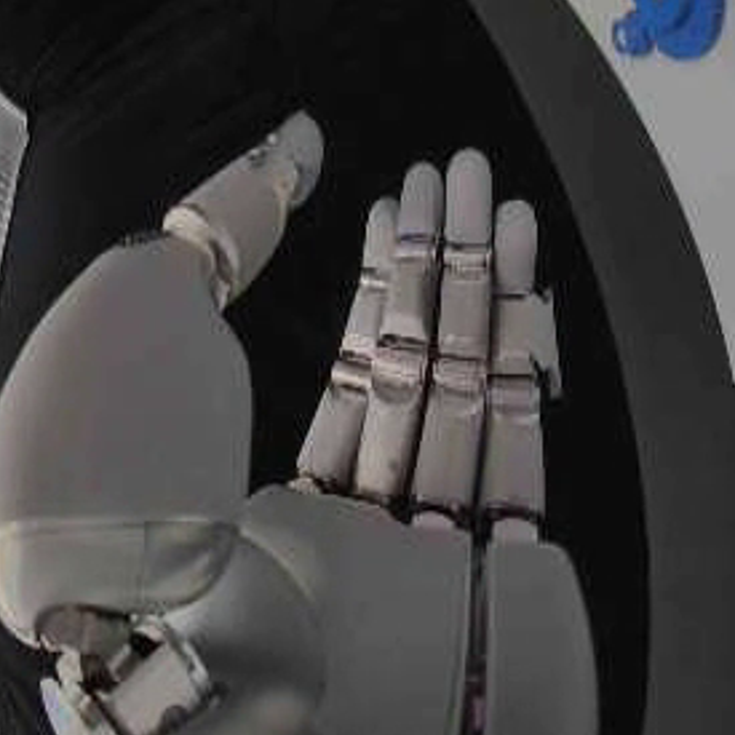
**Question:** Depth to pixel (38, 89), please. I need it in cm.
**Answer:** roughly 81.8 cm

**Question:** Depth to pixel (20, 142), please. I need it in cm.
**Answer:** roughly 86.1 cm

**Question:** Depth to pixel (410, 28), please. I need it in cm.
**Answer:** roughly 63.0 cm

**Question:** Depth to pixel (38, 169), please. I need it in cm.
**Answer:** roughly 85.0 cm

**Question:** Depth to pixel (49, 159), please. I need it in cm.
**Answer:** roughly 84.1 cm

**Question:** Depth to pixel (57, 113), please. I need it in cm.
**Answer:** roughly 85.3 cm

